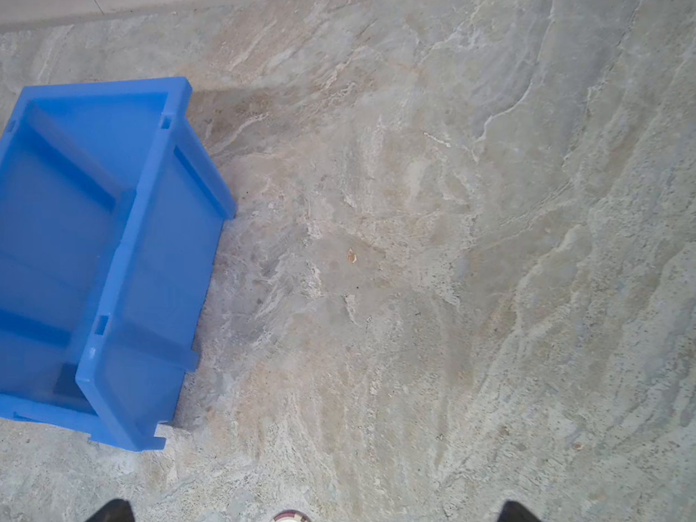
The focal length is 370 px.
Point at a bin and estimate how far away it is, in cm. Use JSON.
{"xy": [54, 331], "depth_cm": 34.1}
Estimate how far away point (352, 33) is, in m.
0.401
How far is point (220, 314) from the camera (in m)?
0.331
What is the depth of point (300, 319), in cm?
31.2
